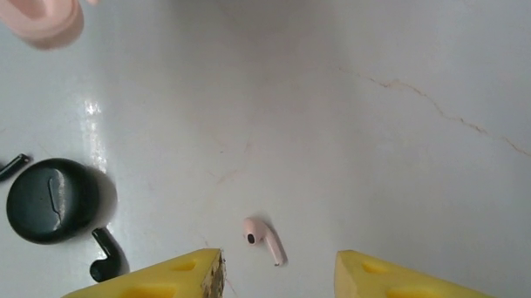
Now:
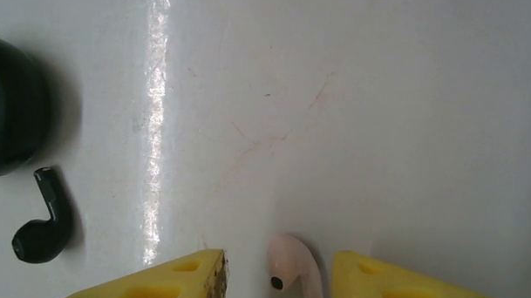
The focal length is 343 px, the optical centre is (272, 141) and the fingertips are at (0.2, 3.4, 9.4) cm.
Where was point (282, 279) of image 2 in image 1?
[253, 235]
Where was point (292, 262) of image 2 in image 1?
[257, 229]
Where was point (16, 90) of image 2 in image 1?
[83, 182]
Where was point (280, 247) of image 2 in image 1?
[249, 221]
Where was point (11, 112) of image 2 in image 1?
[82, 194]
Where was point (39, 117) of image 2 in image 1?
[94, 196]
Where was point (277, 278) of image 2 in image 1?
[251, 234]
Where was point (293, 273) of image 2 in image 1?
[259, 234]
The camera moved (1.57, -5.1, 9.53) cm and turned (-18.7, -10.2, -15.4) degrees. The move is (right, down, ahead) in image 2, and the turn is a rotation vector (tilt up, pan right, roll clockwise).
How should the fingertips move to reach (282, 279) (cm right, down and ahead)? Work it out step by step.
Same point in image 1: (253, 235)
Lens distortion: small
With the camera's turn undone = (253, 235) rotated by (18.7, 10.2, 15.4) degrees = (305, 122)
Parallax in y = 122 - 279 = -157 px
Pixels from centre = 122 - 141 = -19 px
Depth = (focal length * move down - pixels from centre * move ahead) / parallax = (343 * (-5.1) - (-19) * 9.53) / (-157) = (-1749.3 - (-181.07)) / (-157) = -1568.23 / (-157) = 10.0 cm
Right of the camera = (x - centre x) * depth / focal length = (282 - 272) * 10.0 / 343 = 0.3 cm
Down from the camera = (y - centre y) * depth / focal length = (279 - 141) * 10.0 / 343 = 4.0 cm
Offset = (right, down, depth) - fingertips = (0.3, 4.0, 10.0) - (0.2, 3.4, 9.4) = (0.1, 0.6, 0.6) cm
Between the fingers? yes
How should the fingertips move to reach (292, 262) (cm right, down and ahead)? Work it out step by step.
Same point in image 1: (257, 229)
Lens distortion: small
With the camera's turn undone = (257, 229) rotated by (18.7, 10.2, 15.4) degrees = (310, 118)
Parallax in y = 118 - 262 = -144 px
Pixels from centre = 118 - 141 = -23 px
Depth = (focal length * move down - pixels from centre * move ahead) / parallax = (343 * (-5.1) - (-23) * 9.53) / (-144) = (-1749.3 - (-219.19)) / (-144) = -1530.11 / (-144) = 10.6 cm
Right of the camera = (x - centre x) * depth / focal length = (292 - 272) * 10.6 / 343 = 0.6 cm
Down from the camera = (y - centre y) * depth / focal length = (262 - 141) * 10.6 / 343 = 3.7 cm
Offset = (right, down, depth) - fingertips = (0.6, 3.7, 10.6) - (0.2, 3.4, 9.4) = (0.4, 0.3, 1.2) cm
Between the fingers? maybe
